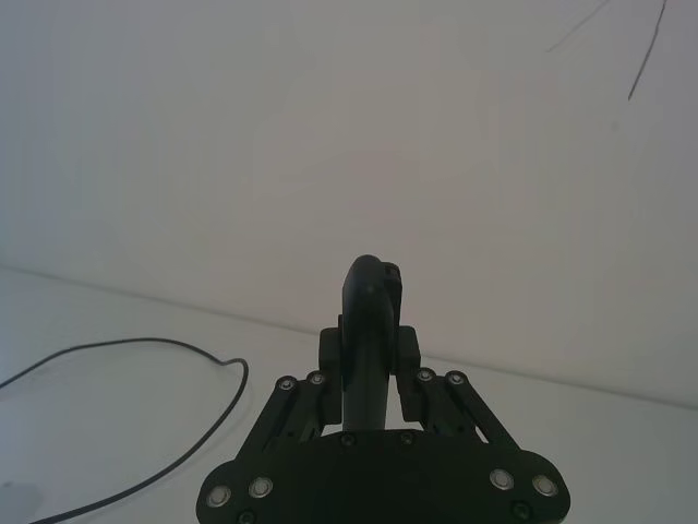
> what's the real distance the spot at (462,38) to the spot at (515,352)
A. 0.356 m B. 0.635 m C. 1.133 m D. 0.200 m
A. 0.356 m
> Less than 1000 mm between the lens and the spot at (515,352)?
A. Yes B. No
A. Yes
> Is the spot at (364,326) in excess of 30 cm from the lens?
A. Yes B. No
B. No
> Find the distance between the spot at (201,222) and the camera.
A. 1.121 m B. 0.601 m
B. 0.601 m
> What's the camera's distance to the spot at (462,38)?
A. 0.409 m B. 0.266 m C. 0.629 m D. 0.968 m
A. 0.409 m
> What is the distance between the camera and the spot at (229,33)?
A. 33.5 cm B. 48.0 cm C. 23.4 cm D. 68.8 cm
B. 48.0 cm
